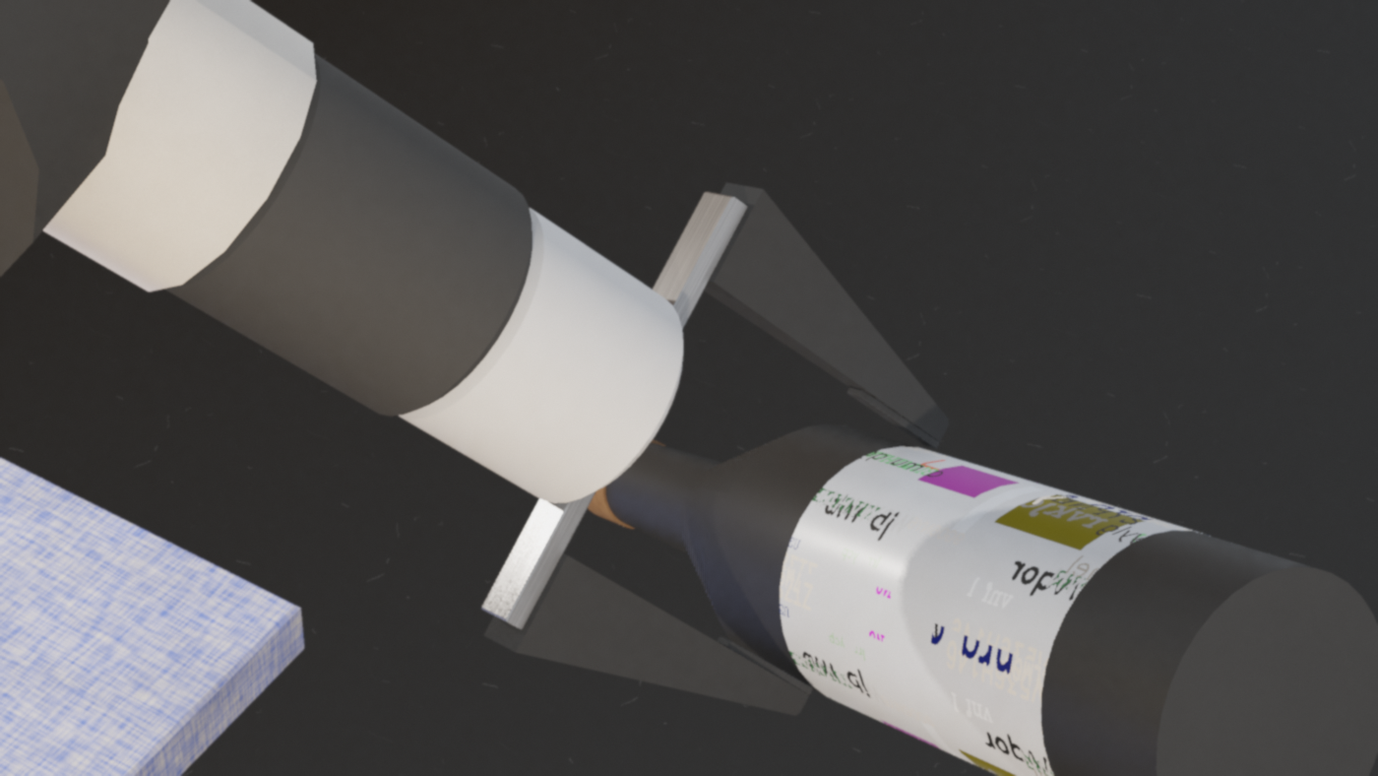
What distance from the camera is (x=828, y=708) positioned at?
2.082 m

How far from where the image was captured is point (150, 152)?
539 millimetres

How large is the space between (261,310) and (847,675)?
0.197 metres

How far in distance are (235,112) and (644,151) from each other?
6.911 ft

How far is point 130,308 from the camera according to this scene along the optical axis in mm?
2420

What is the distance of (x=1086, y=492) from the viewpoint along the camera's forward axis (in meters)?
2.286

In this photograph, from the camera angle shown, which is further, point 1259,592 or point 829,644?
point 829,644

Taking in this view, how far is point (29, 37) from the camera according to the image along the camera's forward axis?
49.5 cm

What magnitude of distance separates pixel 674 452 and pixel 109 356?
1658 millimetres

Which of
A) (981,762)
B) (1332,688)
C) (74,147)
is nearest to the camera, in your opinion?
(74,147)

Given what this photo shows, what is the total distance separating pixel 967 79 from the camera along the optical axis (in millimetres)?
2766

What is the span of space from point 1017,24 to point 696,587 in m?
0.967

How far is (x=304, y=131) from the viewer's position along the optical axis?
1.839 feet

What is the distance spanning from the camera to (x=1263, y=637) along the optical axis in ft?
1.905

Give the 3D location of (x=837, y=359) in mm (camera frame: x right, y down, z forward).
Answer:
(40, -8, 682)

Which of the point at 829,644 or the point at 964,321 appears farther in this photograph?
the point at 964,321

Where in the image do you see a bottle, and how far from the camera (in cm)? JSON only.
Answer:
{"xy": [1015, 612], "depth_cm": 61.3}

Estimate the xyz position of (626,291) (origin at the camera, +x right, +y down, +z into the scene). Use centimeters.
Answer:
(-1.6, -2.4, 62.6)
